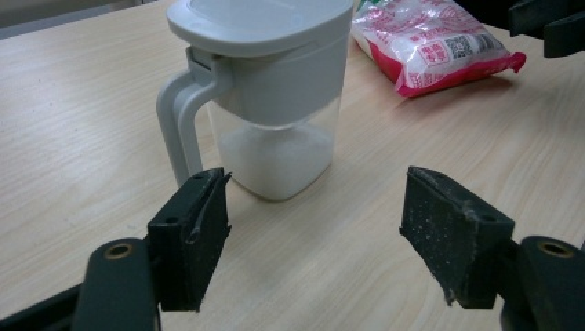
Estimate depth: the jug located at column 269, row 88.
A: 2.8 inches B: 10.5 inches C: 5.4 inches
C
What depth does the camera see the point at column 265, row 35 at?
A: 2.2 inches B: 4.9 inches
B
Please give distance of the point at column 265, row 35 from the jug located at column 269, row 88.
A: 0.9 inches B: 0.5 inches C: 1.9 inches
A
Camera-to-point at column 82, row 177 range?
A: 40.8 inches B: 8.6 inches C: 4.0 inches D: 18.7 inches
B
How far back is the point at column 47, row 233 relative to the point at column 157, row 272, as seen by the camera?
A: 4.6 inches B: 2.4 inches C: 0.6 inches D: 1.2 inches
A
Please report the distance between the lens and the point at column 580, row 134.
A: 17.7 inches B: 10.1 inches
B
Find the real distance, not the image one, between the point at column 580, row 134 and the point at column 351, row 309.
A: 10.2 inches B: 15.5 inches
A
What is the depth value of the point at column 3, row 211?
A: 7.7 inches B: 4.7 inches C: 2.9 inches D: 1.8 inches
A
